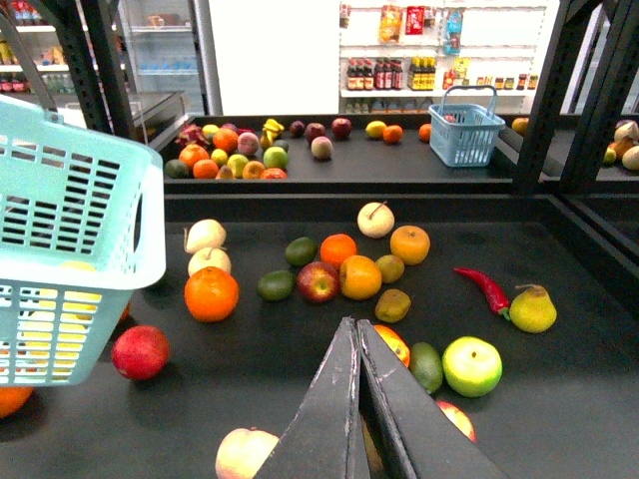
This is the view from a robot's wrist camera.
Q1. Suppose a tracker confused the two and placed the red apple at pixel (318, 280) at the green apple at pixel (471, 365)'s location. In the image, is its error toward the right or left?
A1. Right.

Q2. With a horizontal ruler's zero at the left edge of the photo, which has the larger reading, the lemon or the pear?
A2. The pear.

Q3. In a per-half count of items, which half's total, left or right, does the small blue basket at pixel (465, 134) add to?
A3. Right.

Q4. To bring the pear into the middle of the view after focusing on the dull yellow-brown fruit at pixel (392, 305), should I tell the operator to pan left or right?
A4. Right.

